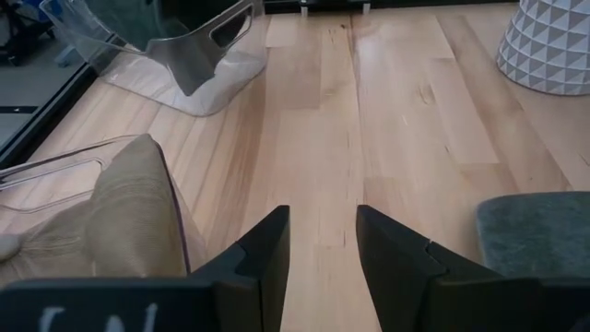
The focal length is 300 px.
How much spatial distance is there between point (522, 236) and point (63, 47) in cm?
344.7

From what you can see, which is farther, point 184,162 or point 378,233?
point 184,162

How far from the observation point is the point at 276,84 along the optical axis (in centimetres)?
40.8

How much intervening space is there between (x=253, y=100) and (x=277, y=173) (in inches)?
5.11

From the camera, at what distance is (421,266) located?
6.2 cm

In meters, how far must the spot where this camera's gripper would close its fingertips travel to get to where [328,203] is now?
0.172

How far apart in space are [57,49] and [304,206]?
10.830 feet

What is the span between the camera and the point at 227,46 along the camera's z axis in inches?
13.53

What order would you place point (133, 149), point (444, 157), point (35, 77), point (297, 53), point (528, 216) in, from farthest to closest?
point (35, 77) > point (297, 53) > point (444, 157) > point (528, 216) > point (133, 149)

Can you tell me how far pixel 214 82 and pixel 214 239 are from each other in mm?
204

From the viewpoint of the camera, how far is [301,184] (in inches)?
11.64

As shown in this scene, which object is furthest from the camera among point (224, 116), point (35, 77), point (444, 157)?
point (35, 77)

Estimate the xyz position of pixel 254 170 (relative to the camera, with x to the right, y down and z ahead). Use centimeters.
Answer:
(-4.4, 0.0, 31.3)

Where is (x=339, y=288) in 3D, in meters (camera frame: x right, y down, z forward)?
(0.033, 0.092, 0.230)

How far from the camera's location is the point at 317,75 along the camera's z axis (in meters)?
0.416

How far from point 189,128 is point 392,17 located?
1.287 feet

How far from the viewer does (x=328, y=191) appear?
0.288 meters

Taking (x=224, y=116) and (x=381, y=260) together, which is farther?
(x=224, y=116)

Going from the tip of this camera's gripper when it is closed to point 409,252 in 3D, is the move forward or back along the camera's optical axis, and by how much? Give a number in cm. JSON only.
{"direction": "back", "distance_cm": 4.1}

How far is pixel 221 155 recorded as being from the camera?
1.083ft

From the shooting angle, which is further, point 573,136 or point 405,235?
point 573,136

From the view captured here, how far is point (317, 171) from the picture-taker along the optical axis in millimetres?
306

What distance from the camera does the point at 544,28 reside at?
1.038 ft

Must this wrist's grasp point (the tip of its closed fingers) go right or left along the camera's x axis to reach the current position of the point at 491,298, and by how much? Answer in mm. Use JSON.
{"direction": "right", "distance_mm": 17}

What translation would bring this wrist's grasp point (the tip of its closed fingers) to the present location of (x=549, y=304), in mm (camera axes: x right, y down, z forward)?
(20, -3, -74)

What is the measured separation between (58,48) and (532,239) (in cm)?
347.0

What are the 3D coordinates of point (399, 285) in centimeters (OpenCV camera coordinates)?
(2.4, 2.8, 7.1)
